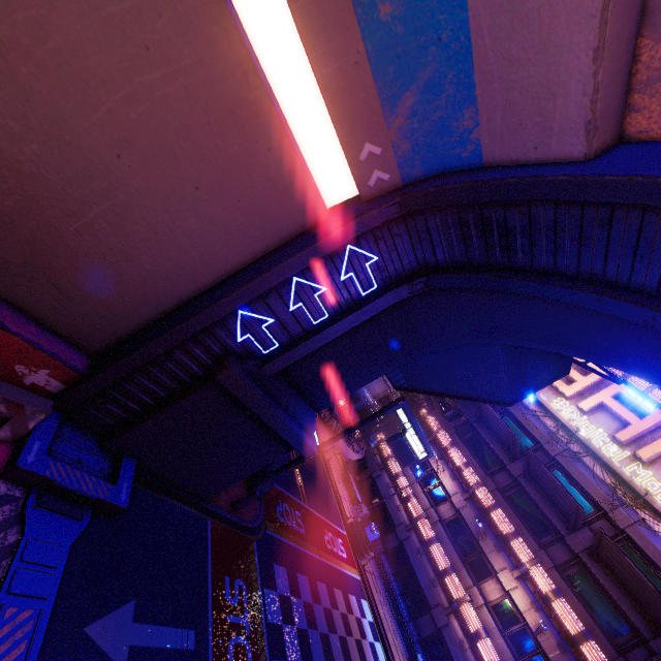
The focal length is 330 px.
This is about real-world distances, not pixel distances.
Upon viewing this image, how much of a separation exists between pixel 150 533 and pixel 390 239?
9269mm

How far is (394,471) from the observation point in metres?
26.7

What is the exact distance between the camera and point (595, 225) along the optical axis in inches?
205

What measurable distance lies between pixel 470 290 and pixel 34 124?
8835mm

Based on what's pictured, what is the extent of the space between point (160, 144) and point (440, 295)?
6828mm

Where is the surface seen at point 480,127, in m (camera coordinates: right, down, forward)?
(2.50, -3.37, 5.49)

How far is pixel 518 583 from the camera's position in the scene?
19875mm

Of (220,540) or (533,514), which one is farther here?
(533,514)

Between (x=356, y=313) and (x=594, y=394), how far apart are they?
24.2 metres

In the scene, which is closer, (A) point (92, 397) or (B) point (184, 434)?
(A) point (92, 397)

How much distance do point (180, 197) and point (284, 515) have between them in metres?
14.3

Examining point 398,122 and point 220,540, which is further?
point 220,540

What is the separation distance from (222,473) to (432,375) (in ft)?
28.4

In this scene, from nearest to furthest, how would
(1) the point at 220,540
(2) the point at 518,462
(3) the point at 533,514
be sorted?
1. (1) the point at 220,540
2. (3) the point at 533,514
3. (2) the point at 518,462

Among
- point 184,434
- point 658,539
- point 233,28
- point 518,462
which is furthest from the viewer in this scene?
point 518,462

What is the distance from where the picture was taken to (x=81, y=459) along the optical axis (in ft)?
24.3

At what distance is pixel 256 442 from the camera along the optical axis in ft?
31.4

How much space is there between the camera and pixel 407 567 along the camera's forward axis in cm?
2289

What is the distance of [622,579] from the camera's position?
17781mm

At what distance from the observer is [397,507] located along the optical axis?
2544 centimetres

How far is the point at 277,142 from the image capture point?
6164 millimetres

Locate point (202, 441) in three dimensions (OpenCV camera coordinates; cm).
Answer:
(-343, 299, 890)

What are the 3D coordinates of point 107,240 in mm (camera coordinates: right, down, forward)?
(-4238, -1721, 6293)
